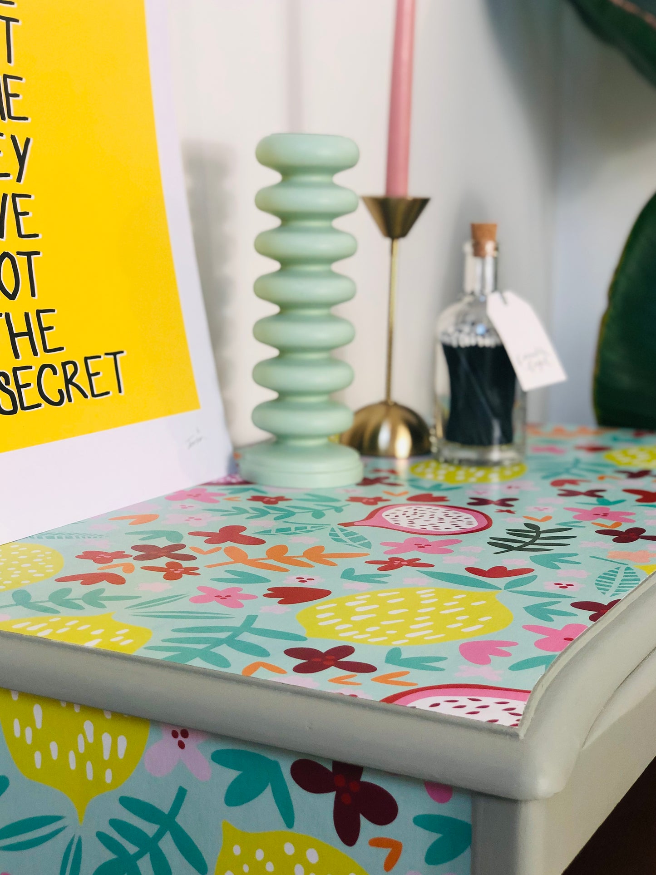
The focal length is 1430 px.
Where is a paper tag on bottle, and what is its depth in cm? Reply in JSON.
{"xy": [525, 340], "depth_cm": 87.5}
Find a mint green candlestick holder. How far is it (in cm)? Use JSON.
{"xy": [304, 315], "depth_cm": 81.6}
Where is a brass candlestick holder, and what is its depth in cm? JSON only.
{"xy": [387, 414], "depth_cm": 90.4}
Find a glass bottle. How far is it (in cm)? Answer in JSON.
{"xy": [476, 371], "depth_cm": 87.0}
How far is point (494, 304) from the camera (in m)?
0.88
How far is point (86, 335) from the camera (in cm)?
74.3
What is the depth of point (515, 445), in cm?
87.2
